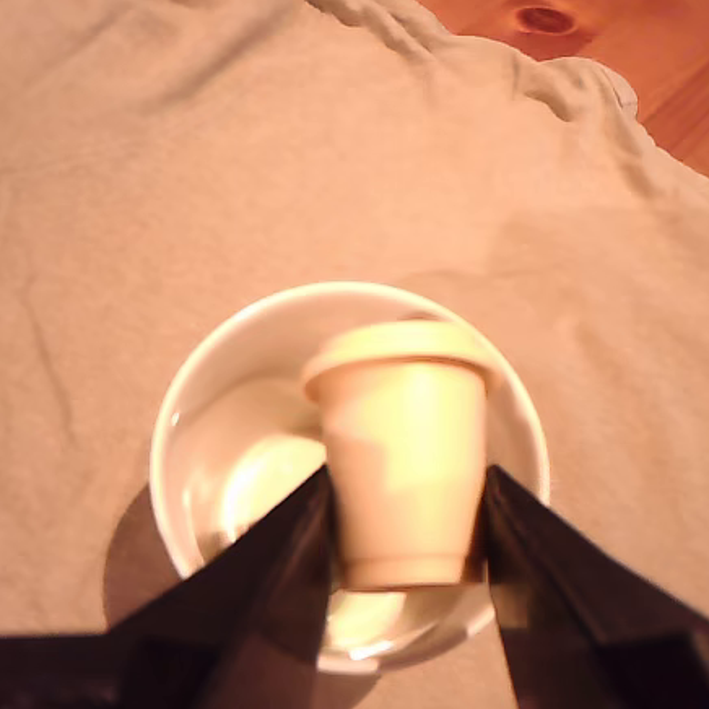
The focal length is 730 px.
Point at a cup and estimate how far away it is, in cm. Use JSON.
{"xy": [397, 387], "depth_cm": 11.6}
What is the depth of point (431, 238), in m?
0.27
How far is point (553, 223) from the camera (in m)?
0.29
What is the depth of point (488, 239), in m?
0.28
